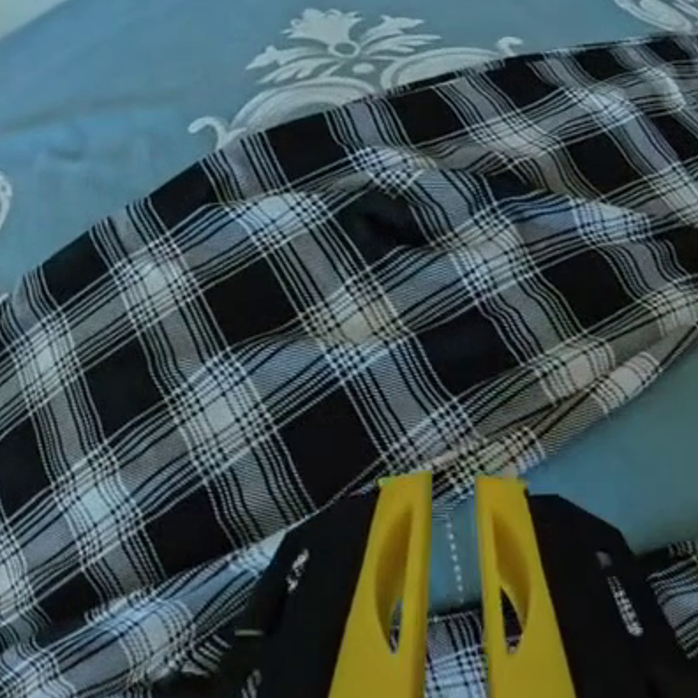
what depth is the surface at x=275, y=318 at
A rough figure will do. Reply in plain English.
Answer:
0.25 m or so.
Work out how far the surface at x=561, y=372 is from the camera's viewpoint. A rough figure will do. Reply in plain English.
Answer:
The camera is 0.22 m from the surface at x=561, y=372.
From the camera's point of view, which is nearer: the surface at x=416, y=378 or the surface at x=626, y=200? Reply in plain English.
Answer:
I'd say the surface at x=416, y=378.
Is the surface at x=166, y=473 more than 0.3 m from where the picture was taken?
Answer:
no
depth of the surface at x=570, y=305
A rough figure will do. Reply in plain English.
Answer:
The surface at x=570, y=305 sits about 0.23 m away.
